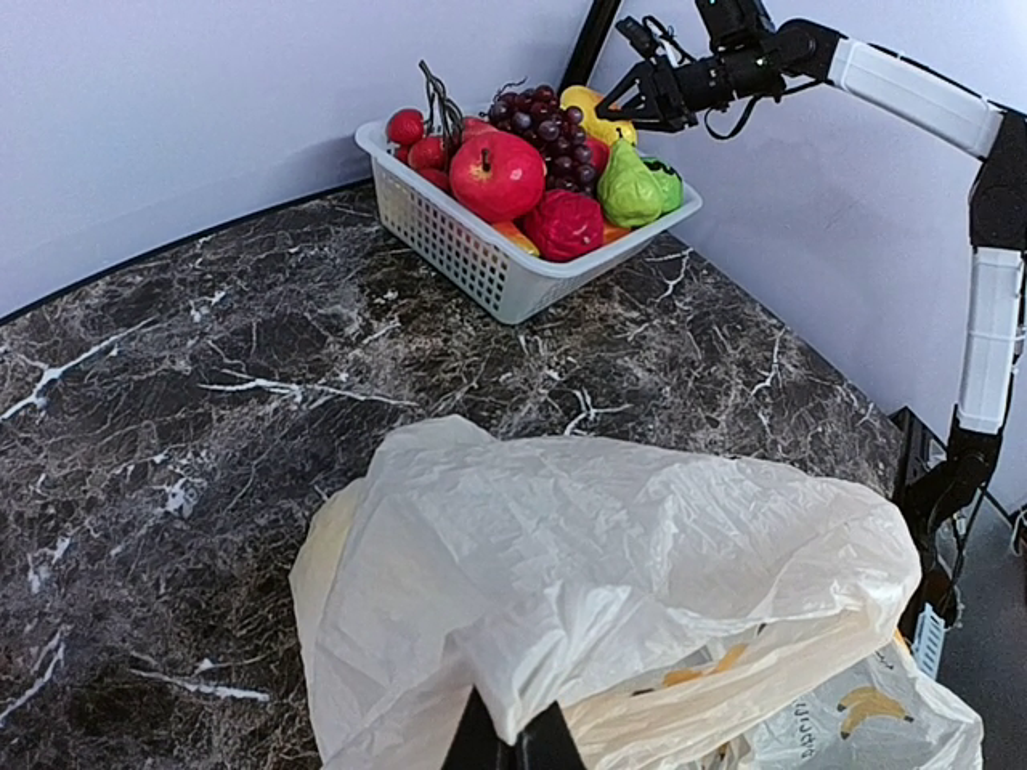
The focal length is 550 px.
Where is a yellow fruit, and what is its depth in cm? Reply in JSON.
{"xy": [580, 92], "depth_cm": 60.9}
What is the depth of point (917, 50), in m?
0.46
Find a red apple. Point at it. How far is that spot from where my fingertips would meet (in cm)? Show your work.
Where the fingertips would meet: pixel (513, 679), depth: about 9.2 cm
Red apple: pixel (498, 172), depth: about 39.8 cm
Forward = object depth - fingertip depth = 39.8 - 9.2 = 30.6 cm
Right of the fingertips: about -0.4 cm
Down from the fingertips: about -21.8 cm
Distance = sqrt(forward^2 + right^2 + down^2) = sqrt(30.6^2 + (-0.4)^2 + (-21.8)^2) = 37.6 cm
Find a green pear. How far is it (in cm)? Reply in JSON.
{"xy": [629, 188], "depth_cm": 49.0}
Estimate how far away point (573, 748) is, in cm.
6.2
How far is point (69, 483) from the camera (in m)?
0.29
